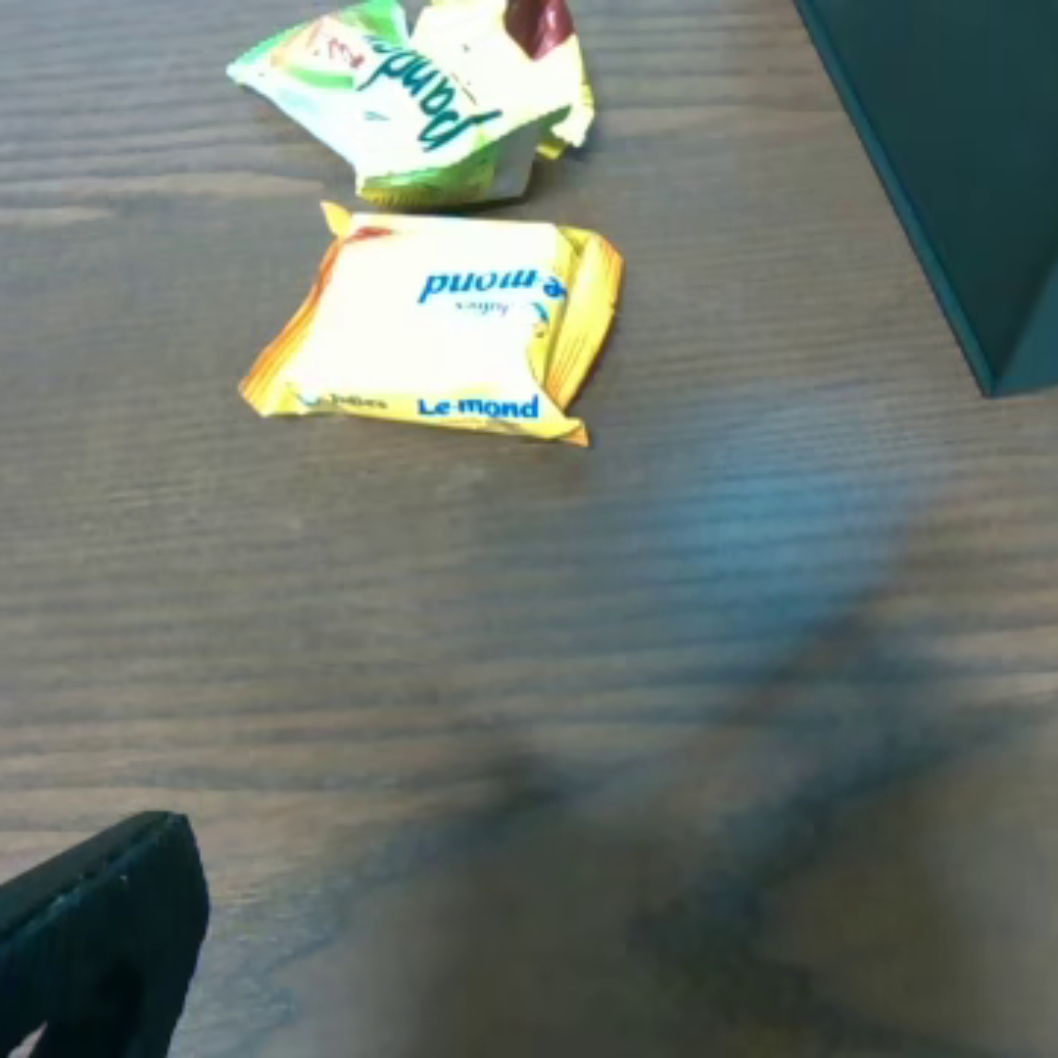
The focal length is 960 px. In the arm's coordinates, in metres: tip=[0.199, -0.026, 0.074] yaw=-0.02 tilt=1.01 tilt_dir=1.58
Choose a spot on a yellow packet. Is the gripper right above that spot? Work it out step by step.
Yellow packet: at (445, 327)
Spot straight below the gripper: (642, 973)
Gap right in the picture ≈ -0.045 m
Gap up in the picture ≈ 0.131 m
Picture right, in the arm's axes = (cos(yaw), sin(yaw)) = (cos(-0.02), sin(-0.02)) = (1.000, -0.020)
Picture up, in the arm's axes = (-sin(yaw), cos(yaw)) = (0.020, 1.000)
Move = gap right × picture right + gap up × picture up = -0.045 × (1.000, -0.020) + 0.131 × (0.020, 1.000) = (-0.042, 0.132) m
New position = tip + move = (0.199, -0.026) + (-0.042, 0.132) = (0.157, 0.106) m
Length of the move = √((-0.042)² + 0.132²) = 0.139 m
Lined up (within 0.02 m)? 0.139 ≥ 0.02, so no
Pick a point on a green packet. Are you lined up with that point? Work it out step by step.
Green packet: at (439, 127)
Spot straight below the gripper: (642, 973)
Gap right in the picture ≈ -0.051 m
Gap up in the picture ≈ 0.187 m
Picture right, in the arm's axes = (cos(yaw), sin(yaw)) = (cos(-0.02), sin(-0.02)) = (1.000, -0.020)
Picture up, in the arm's axes = (-sin(yaw), cos(yaw)) = (0.020, 1.000)
Move = gap right × picture right + gap up × picture up = -0.051 × (1.000, -0.020) + 0.187 × (0.020, 1.000) = (-0.047, 0.188) m
New position = tip + move = (0.199, -0.026) + (-0.047, 0.188) = (0.152, 0.162) m
Length of the move = √((-0.047)² + 0.188²) = 0.194 m
Lined up (within 0.02 m)? 0.194 ≥ 0.02, so no
